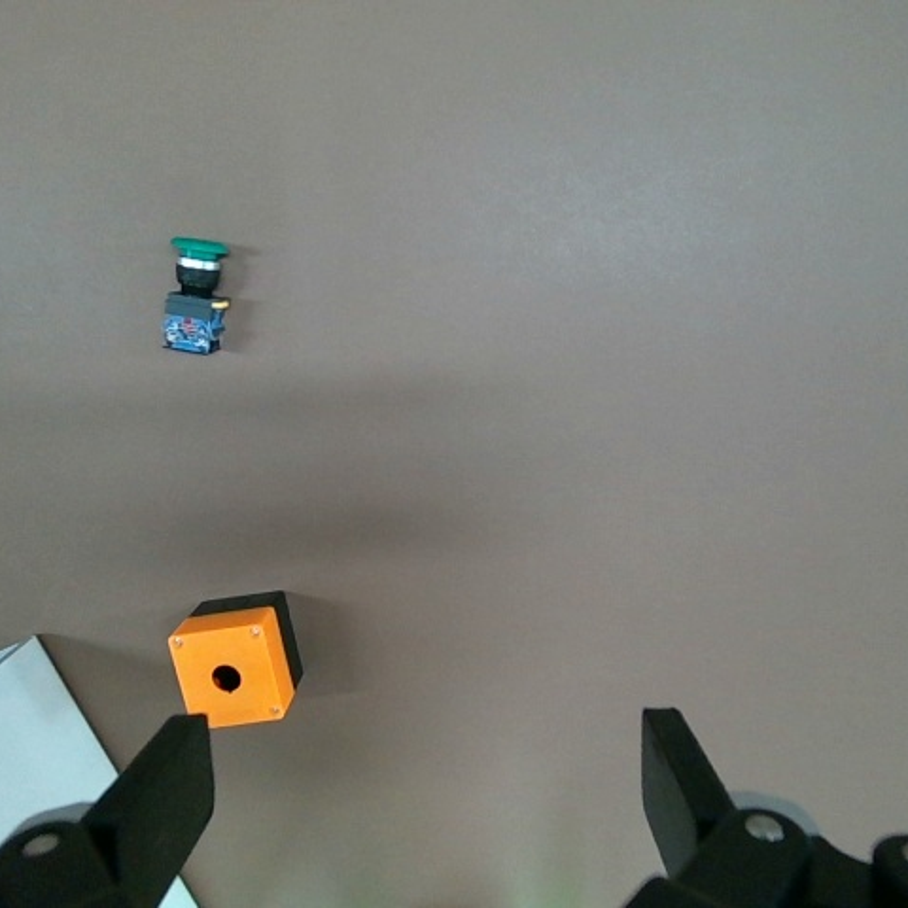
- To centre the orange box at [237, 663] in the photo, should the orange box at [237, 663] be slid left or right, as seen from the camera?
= right
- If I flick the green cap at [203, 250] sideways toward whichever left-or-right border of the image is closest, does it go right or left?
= left
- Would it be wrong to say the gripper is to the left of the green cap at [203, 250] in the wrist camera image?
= yes
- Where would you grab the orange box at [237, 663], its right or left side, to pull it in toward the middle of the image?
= right
